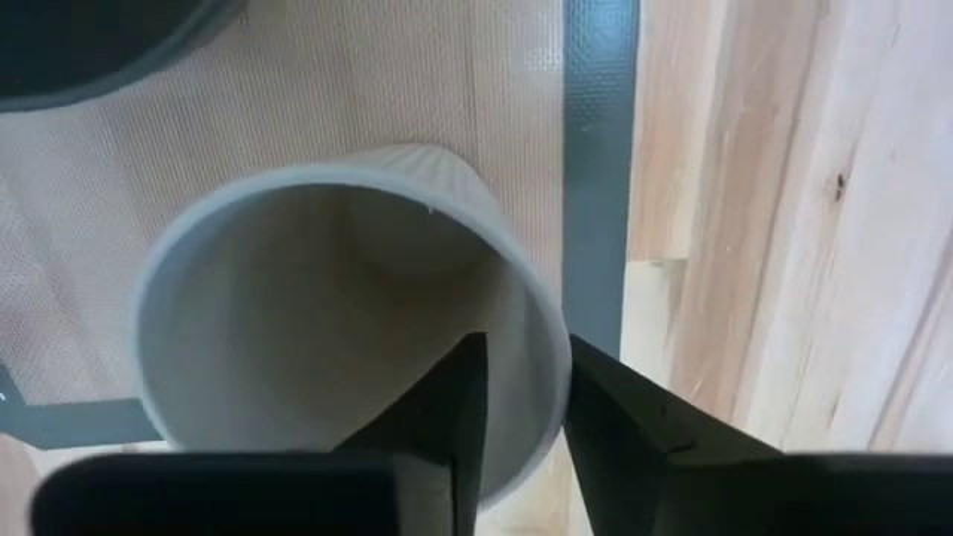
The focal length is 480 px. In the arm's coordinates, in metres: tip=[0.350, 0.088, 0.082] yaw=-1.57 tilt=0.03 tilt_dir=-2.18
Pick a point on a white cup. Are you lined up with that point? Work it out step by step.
White cup: pixel (325, 288)
Where the gripper would land: (525, 353)
Gap right in the picture ≈ -0.061 m
Gap up in the picture ≈ -0.008 m, ignoring height (the point only appears above the landing spot because of the viewpoint)
Picture right, in the arm's axes = (cos(yaw), sin(yaw)) = (cos(-1.57), sin(-1.57)) = (0.001, -1.000)
Picture up, in the arm's axes = (-sin(yaw), cos(yaw)) = (1.000, 0.001)
Move = gap right * picture right + gap up * picture up = -0.061 * (0.001, -1.000) + (-0.008) * (1.000, 0.001) = (-0.008, 0.061) m
Target = tip + move = (0.350, 0.088) + (-0.008, 0.061) = (0.342, 0.149) m
Distance to move = sqrt((-0.008)^2 + 0.061^2) = 0.062 m
Lined up (within 0.02 m)? 0.062 >= 0.02, so no
